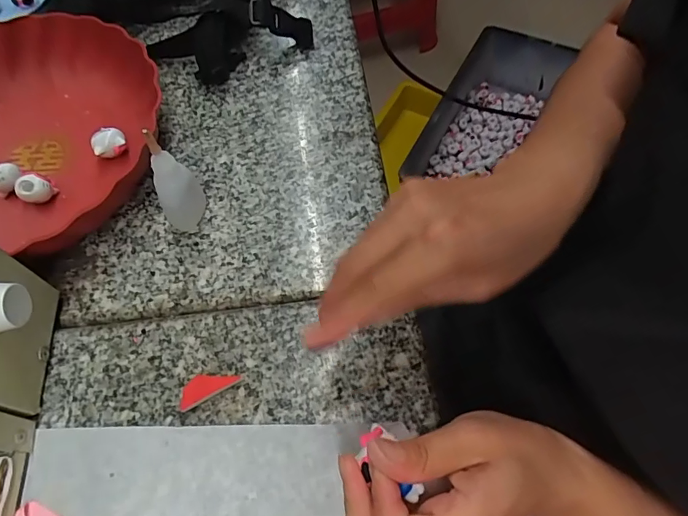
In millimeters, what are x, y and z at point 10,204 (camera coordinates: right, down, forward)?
(-262, -42, 340)

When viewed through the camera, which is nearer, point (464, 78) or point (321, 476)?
point (321, 476)

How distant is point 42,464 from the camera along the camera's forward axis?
0.252m

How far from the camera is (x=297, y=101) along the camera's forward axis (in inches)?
15.68

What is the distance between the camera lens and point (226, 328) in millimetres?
293

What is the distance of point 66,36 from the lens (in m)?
0.380

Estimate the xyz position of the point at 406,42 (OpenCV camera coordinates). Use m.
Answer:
(0.209, -0.727, 1.561)

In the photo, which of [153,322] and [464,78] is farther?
[464,78]

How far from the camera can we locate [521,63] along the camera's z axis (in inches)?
48.77

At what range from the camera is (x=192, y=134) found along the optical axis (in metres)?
0.381

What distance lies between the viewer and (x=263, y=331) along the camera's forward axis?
29.2 centimetres

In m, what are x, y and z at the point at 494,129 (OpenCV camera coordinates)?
(0.374, -0.323, 1.178)

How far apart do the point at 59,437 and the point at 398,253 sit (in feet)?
0.739

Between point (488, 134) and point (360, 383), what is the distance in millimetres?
1039

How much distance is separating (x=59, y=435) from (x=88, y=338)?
0.198 ft

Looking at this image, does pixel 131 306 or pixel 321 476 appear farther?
pixel 131 306

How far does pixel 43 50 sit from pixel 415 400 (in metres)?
0.424

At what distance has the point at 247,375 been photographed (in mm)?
278

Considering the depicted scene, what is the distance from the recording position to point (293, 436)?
0.260 metres

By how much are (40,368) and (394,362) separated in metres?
0.220

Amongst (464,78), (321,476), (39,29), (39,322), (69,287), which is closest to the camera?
(321,476)

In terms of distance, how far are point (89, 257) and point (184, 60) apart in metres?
0.214

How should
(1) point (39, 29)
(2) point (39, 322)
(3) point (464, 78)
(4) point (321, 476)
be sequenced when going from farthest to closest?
(3) point (464, 78) > (1) point (39, 29) > (2) point (39, 322) > (4) point (321, 476)
